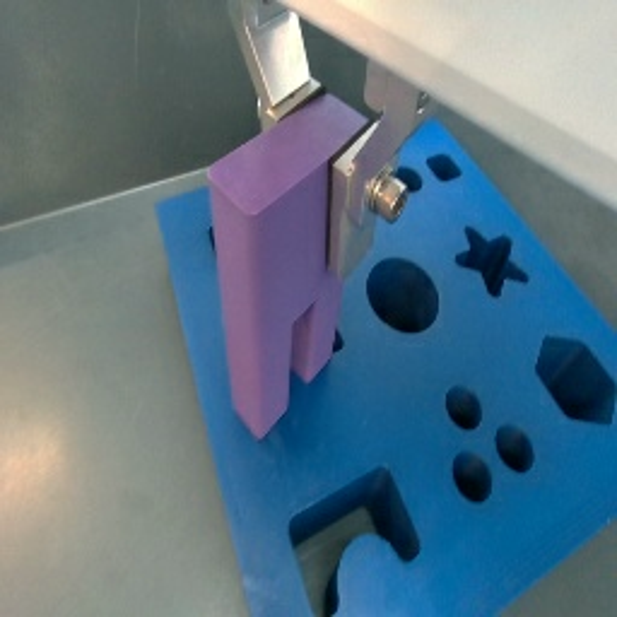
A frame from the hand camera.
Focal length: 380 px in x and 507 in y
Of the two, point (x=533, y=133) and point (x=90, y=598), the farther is point (x=90, y=598).
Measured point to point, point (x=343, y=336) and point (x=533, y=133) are 5.7 inches apart.
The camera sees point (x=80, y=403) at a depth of 9.1 inches.
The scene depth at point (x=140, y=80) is 11.4 inches.
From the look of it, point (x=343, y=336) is 8.1 inches from the camera.
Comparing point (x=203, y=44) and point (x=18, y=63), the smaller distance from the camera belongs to point (x=18, y=63).
